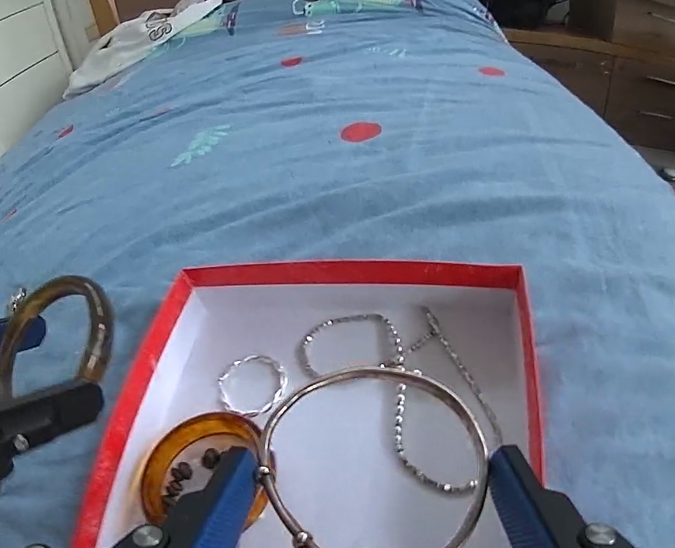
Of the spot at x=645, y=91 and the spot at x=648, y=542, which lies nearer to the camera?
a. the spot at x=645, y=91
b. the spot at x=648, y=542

b

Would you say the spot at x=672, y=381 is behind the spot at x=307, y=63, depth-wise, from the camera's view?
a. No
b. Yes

a

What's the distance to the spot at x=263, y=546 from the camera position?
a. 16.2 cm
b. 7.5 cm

a

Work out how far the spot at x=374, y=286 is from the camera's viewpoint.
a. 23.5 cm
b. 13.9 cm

a

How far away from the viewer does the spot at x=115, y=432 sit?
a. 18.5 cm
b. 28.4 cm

a

